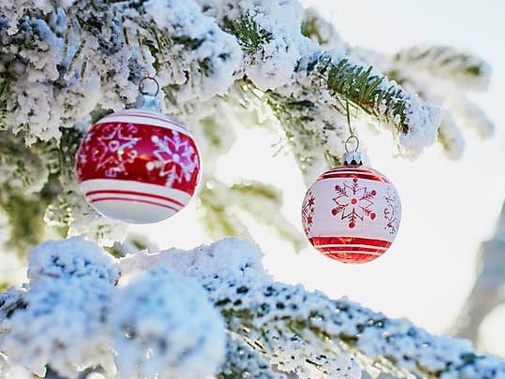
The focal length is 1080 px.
Operator: Please report the distance between the lens and the glass ball ornament at (x=352, y=212). (in m) Leave out the unit.
Robot: 0.635
Operator: Which of the red and white ornament at (x=137, y=166) and point (x=431, y=369) is at the greater distance from the camera?
Robot: red and white ornament at (x=137, y=166)
Operator: Tell me if point (x=474, y=370) is beyond 0.7 meters from the camera.
Robot: no
